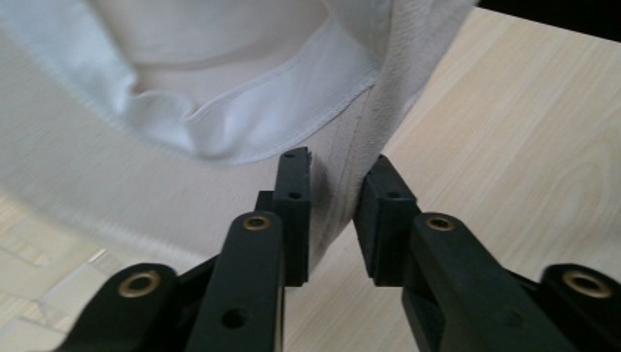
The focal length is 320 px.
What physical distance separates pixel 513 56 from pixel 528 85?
4.5 cm

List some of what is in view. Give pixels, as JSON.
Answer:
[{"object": "bag", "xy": [219, 110]}]

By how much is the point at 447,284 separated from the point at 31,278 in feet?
1.060

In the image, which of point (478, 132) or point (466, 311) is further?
point (478, 132)

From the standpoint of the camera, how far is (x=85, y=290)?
0.796 ft

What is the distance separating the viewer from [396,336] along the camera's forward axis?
7.79 inches

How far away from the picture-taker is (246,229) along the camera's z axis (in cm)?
7.3

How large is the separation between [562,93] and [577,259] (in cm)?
16.2

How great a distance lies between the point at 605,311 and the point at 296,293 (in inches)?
7.40

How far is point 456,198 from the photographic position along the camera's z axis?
0.807 ft

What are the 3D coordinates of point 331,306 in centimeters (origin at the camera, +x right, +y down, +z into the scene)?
(1.4, 8.7, 21.4)

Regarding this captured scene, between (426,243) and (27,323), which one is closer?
(426,243)

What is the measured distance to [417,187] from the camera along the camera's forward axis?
25.7cm

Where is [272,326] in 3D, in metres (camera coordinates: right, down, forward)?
(-0.006, 0.023, 0.048)

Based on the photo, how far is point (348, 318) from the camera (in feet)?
0.683

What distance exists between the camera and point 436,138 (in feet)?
0.924

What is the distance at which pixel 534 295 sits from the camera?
0.204ft

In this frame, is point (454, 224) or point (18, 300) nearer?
point (454, 224)
